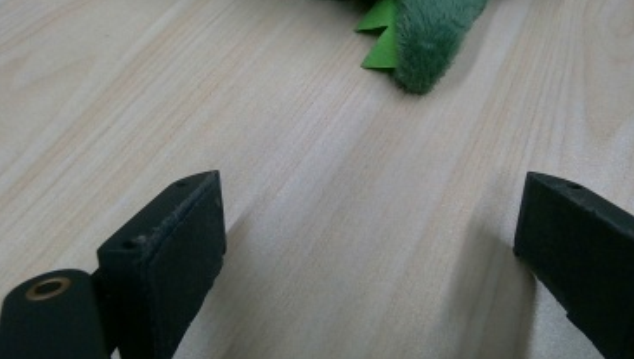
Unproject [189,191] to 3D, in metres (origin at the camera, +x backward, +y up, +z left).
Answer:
(-0.078, -0.002, 0.026)

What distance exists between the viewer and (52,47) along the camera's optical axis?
143 millimetres

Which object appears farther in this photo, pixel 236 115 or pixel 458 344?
pixel 236 115

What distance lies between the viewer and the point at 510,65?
130 mm

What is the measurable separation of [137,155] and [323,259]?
6.7cm

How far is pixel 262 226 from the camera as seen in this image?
10.8cm

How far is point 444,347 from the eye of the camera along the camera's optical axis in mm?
91

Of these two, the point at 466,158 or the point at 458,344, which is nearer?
the point at 458,344

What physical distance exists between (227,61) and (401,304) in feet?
0.330

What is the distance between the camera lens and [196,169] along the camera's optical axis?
0.118m

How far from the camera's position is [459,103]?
0.124 m

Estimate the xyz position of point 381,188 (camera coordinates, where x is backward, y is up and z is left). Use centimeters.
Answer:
(-11.1, -0.3, -1.9)

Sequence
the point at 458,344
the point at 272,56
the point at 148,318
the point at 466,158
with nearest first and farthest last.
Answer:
1. the point at 148,318
2. the point at 458,344
3. the point at 466,158
4. the point at 272,56

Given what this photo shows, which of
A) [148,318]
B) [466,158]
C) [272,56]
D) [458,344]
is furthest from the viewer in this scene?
[272,56]

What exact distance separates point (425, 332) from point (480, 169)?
5.1 centimetres

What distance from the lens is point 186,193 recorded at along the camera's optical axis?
0.255 ft

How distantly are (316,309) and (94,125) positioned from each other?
93 mm

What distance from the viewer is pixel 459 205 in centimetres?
10.8

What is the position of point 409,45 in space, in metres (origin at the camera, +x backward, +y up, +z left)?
(-0.118, 0.043, -0.030)

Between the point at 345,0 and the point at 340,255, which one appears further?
the point at 345,0

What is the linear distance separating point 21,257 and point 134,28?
3.51 inches

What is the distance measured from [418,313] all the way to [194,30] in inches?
4.97

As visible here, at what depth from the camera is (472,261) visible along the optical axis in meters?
0.100
